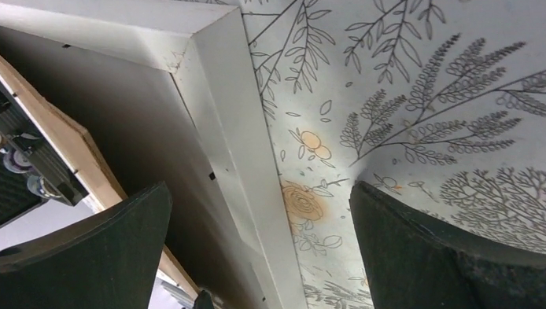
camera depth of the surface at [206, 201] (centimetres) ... 19.8
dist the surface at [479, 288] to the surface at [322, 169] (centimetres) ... 9.8
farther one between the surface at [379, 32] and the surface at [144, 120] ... surface at [144, 120]
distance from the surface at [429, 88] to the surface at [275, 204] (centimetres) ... 11.2
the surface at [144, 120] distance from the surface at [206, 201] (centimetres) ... 5.8
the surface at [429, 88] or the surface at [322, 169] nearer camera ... surface at [429, 88]
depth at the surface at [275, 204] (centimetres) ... 19.2
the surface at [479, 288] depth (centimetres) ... 6.2
